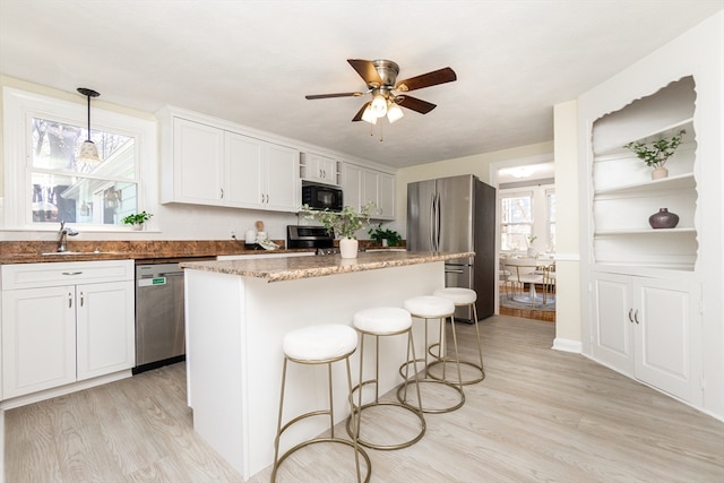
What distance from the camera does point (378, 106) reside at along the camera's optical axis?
2.23 metres

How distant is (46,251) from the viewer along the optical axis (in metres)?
2.67

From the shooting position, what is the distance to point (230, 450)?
5.19 ft

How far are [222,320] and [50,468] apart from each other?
1.11m

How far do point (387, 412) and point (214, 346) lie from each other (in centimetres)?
116

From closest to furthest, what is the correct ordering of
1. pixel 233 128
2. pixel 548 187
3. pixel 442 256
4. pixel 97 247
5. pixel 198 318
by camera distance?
pixel 198 318 → pixel 442 256 → pixel 97 247 → pixel 233 128 → pixel 548 187

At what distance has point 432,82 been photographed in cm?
206

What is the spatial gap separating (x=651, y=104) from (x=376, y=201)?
3.51 metres

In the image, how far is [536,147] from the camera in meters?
4.36

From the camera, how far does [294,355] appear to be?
1.39 m

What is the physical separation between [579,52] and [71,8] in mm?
3191

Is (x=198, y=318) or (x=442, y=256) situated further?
(x=442, y=256)

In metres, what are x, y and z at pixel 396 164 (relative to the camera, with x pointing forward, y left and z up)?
(5.57, -0.60, 1.34)

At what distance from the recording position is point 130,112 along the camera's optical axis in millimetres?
3156

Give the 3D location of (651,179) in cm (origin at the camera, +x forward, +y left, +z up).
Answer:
(275, -248, 53)

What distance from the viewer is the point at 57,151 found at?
2824 mm

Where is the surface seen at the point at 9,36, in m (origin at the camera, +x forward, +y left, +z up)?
(2.03, 2.23, 1.30)

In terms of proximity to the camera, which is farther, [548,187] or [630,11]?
[548,187]

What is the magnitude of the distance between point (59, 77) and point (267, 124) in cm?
171

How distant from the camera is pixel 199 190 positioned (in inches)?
130

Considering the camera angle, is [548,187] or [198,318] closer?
[198,318]

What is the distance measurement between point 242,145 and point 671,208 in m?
4.17

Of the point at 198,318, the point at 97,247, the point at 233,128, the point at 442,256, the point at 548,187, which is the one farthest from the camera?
the point at 548,187
